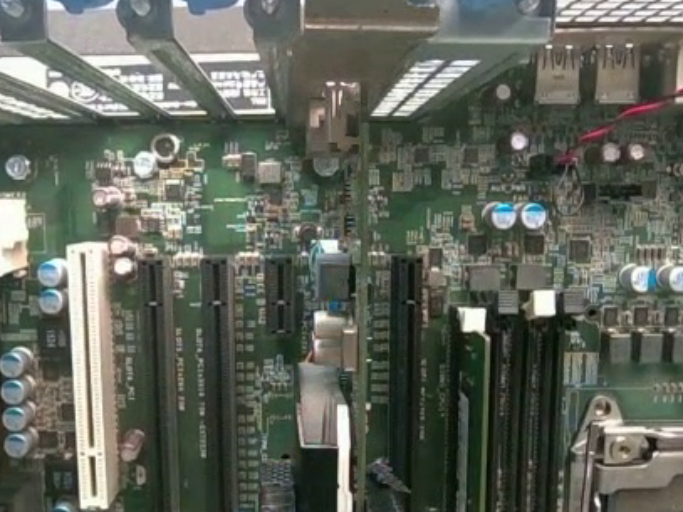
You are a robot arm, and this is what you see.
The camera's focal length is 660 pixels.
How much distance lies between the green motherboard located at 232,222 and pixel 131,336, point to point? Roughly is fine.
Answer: 5cm
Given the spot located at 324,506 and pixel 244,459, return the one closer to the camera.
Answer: The spot located at 324,506
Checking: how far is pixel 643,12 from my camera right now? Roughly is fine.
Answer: 17cm
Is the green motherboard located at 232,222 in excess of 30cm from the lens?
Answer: No
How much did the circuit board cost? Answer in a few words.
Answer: Can't tell from the photo.
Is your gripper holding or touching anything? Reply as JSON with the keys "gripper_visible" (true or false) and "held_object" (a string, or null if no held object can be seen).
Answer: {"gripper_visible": false, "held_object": null}
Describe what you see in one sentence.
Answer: The inside of a computer is seen from above, with a green circuit board full of slots, capacitors and chips, metal brackets along the top, and a red and black wire at the upper right.
